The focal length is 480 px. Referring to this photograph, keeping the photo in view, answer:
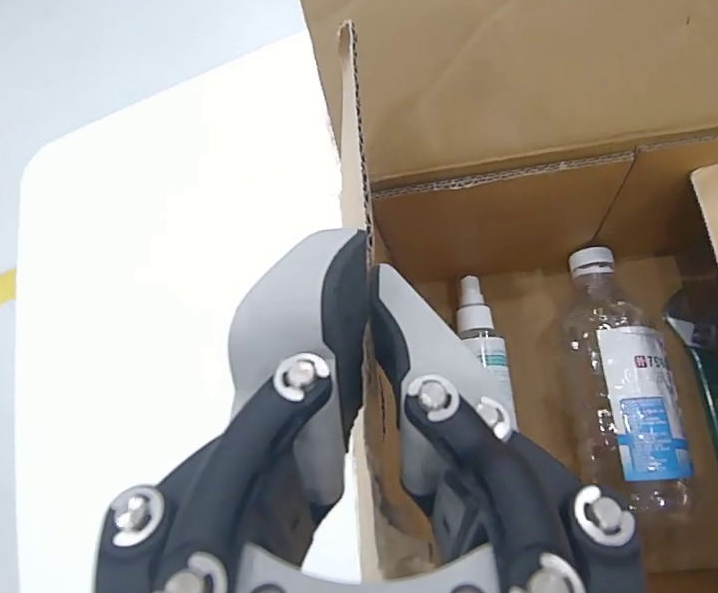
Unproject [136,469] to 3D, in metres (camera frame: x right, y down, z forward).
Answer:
(-0.193, 0.150, 0.421)

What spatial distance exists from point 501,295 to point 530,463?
0.936 feet

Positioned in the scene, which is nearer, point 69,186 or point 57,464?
point 57,464

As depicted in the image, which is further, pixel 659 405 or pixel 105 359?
pixel 105 359

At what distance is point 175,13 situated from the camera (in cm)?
157.3

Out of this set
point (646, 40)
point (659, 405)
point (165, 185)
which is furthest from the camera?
point (165, 185)

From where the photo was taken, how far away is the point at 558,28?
220mm

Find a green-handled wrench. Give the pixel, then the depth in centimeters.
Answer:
(716, 400), 29.4 centimeters

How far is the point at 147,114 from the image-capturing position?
0.553m

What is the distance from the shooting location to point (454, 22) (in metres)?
0.223

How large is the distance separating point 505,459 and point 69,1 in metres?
2.323

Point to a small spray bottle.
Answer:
(481,340)

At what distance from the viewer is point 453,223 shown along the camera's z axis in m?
0.281

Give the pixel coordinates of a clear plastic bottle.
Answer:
(632, 389)

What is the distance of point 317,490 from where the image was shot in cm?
9.3

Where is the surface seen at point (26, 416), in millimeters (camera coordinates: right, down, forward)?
(-326, 118, 470)

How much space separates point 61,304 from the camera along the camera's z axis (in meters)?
0.499

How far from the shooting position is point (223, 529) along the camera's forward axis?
0.067 m

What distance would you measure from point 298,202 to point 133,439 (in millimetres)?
260

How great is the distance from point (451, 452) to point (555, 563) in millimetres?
25
